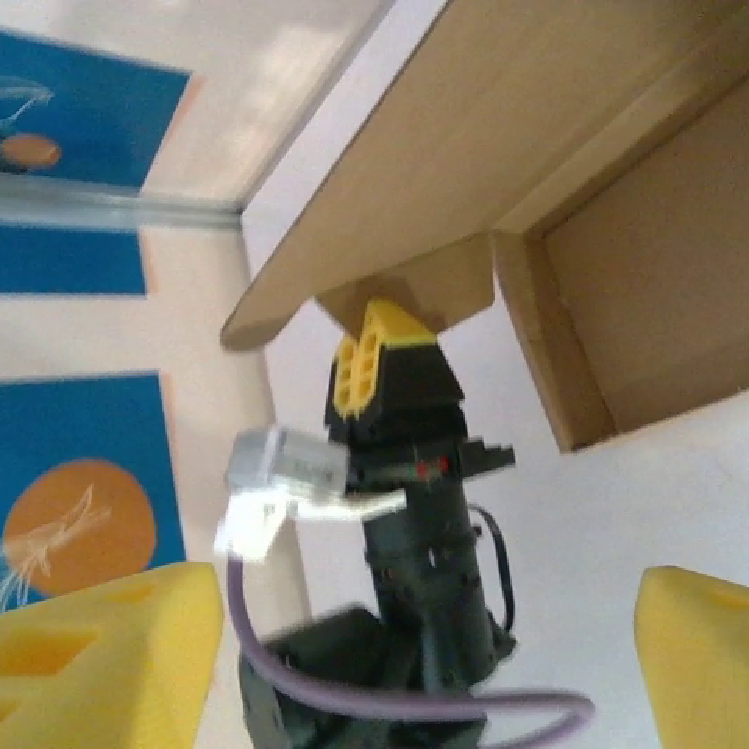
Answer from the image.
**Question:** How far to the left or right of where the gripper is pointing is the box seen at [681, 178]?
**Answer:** 15 cm to the right

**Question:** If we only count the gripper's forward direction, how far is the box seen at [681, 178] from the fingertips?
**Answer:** Roughly 30 cm

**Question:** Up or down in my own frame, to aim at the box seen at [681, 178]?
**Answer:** Up

